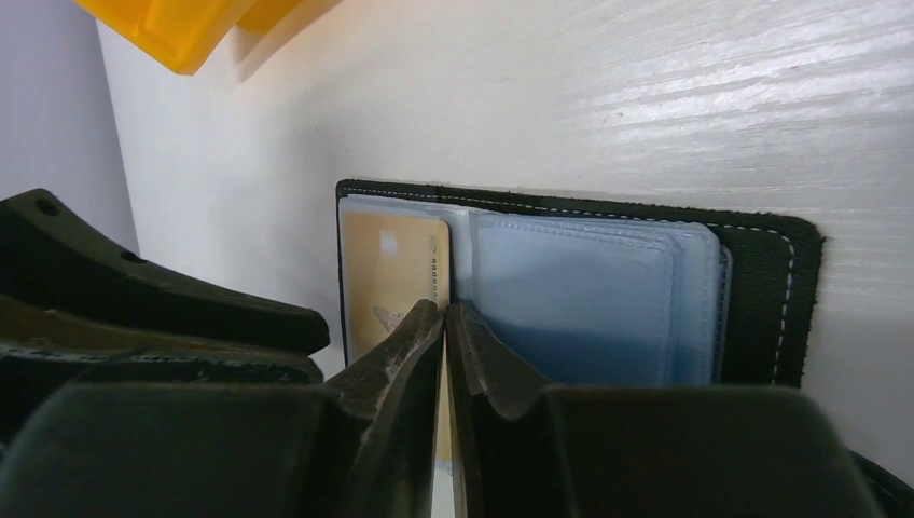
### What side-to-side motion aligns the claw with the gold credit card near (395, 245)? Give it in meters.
left by 0.019 m

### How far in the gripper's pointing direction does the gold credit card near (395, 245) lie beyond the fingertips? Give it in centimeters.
2.9 cm

